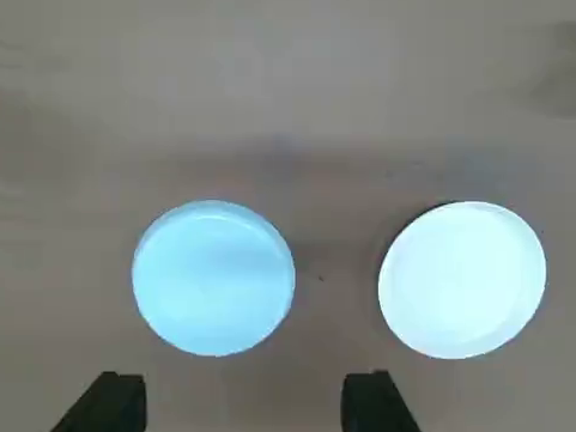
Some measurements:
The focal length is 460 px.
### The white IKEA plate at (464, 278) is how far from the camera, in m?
Approximately 0.526 metres.

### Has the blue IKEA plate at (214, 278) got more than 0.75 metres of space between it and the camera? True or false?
False.

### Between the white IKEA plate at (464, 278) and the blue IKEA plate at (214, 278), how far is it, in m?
Best guess: 0.280 metres.

